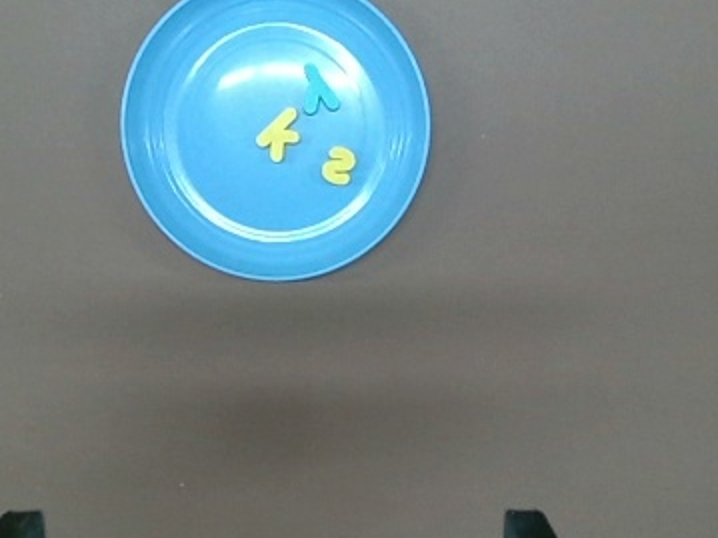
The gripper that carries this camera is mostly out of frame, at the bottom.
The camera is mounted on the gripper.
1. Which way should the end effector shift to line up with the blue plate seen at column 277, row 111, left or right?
Left
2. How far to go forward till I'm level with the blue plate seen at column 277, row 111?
360 millimeters
